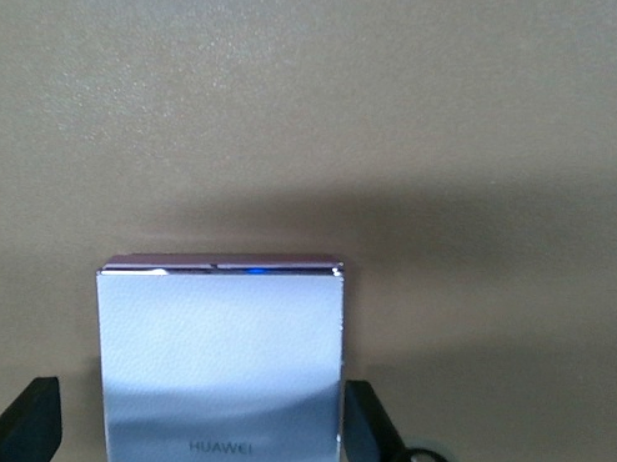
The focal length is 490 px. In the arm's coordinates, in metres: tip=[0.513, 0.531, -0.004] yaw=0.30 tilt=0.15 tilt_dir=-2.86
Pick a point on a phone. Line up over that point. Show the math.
Phone: at (221, 383)
Going straight down, the gripper lands at: (207, 392)
Gap right in the picture ≈ 0.009 m
Gap up in the picture ≈ 0.012 m
Picture right, in the arm's axes = (cos(yaw), sin(yaw)) = (cos(0.30), sin(0.30)) = (0.955, 0.296)
Picture up, in the arm's axes = (-sin(yaw), cos(yaw)) = (-0.296, 0.955)
Move = gap right · picture right + gap up · picture up = 0.009 · (0.955, 0.296) + 0.012 · (-0.296, 0.955) = (0.005, 0.014) m
New position = tip + move = (0.513, 0.531) + (0.005, 0.014) = (0.518, 0.545) m
Length of the move = √(0.005² + 0.014²) = 0.015 m
Lined up before moving (within 0.02 m)? 0.015 < 0.02, so yes
